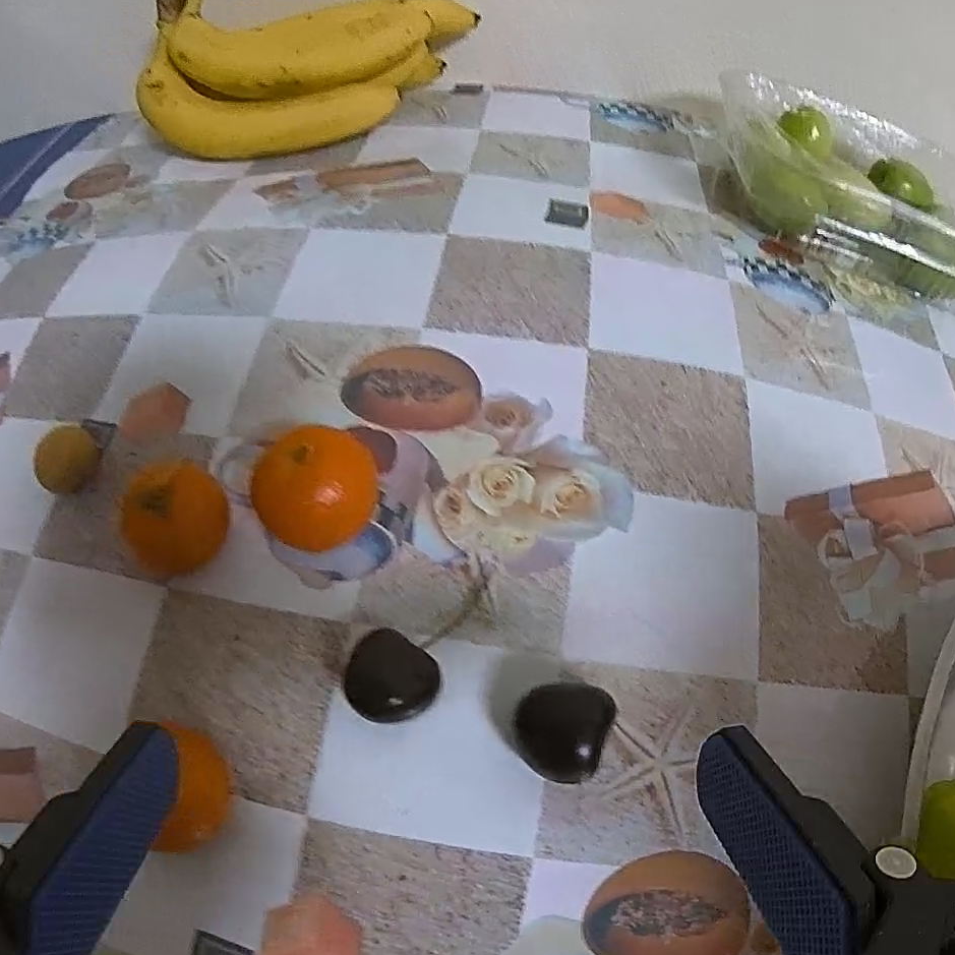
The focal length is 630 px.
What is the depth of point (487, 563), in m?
0.20
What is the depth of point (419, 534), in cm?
20.6
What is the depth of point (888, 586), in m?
0.19
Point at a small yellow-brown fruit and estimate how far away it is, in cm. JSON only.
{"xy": [68, 458], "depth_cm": 20.5}
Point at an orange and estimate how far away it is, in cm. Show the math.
Position in the image: (317, 476)
Endpoints: (270, 533), (361, 442)
Size in pixels = √((361 − 270)² + (533 − 442)²) = 129 px
Real size ≈ 3.9 cm
Distance = focal length × real size ÷ size in pixels = 630 × 3.9 ÷ 129 = 19.0 cm
